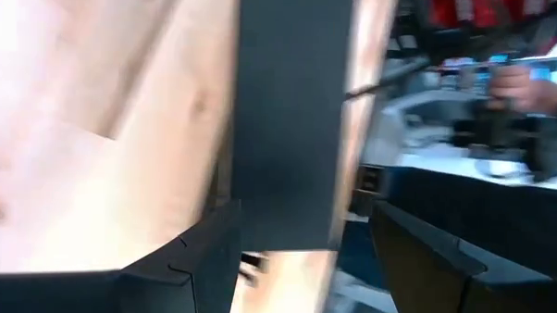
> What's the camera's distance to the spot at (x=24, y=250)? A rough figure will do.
about 16cm
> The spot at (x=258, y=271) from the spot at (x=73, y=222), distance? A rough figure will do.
about 19cm
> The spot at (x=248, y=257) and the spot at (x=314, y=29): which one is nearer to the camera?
the spot at (x=314, y=29)
